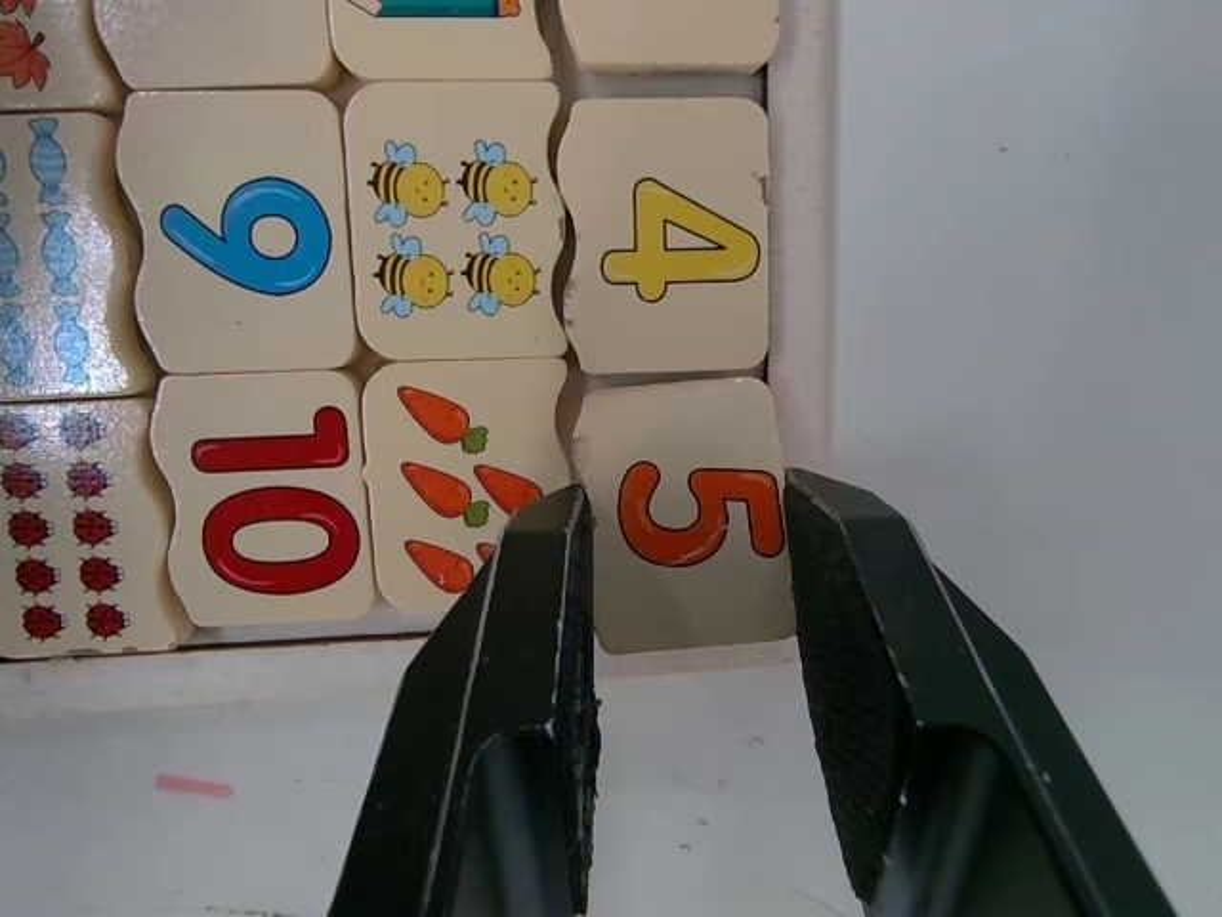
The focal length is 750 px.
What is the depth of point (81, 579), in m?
0.102
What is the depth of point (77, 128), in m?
0.091
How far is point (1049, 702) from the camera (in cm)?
6.2
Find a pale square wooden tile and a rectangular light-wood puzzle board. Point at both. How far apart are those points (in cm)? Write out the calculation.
Pale square wooden tile: pixel (83, 488), depth ≈ 10.0 cm
Rectangular light-wood puzzle board: pixel (367, 272), depth ≈ 9.6 cm
Gap in the image plane ≈ 4.9 cm
Depth gap = 10.0 − 9.6 = 0.4 cm
Distance = √(gap in the image plane² + depth gap²) = √(4.9² + 0.4²) = 4.9 cm
